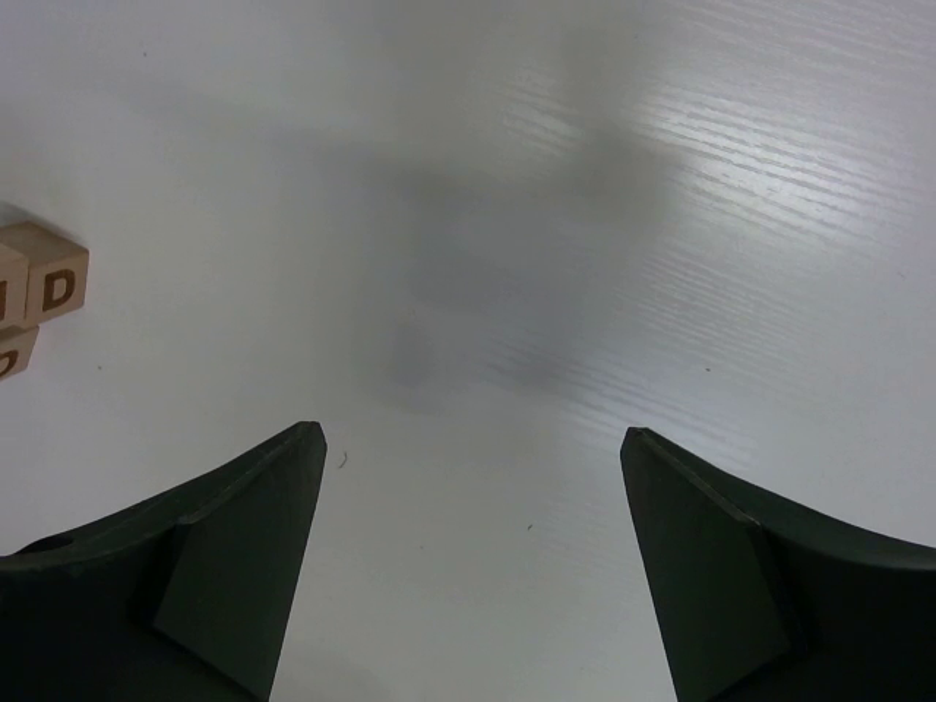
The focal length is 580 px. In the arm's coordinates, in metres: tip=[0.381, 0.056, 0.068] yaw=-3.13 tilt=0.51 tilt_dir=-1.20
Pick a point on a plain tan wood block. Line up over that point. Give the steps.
Plain tan wood block: pixel (15, 263)
Where the gripper would land: (511, 334)
Gap right in the picture ~ -0.185 m
Gap up in the picture ~ 0.030 m
Picture right, in the arm's axes = (cos(yaw), sin(yaw)) = (cos(-3.13), sin(-3.13)) = (-1.000, -0.012)
Picture up, in the arm's axes = (-sin(yaw), cos(yaw)) = (0.012, -1.000)
Move = gap right * picture right + gap up * picture up = -0.185 * (-1.000, -0.012) + 0.030 * (0.012, -1.000) = (0.185, -0.028) m
Target = tip + move = (0.381, 0.056) + (0.185, -0.028) = (0.566, 0.028) m
Length of the move = sqrt(0.185**2 + (-0.028)**2) = 0.187 m
Lined up before the move (within 0.02 m)? 0.187 >= 0.02, so no
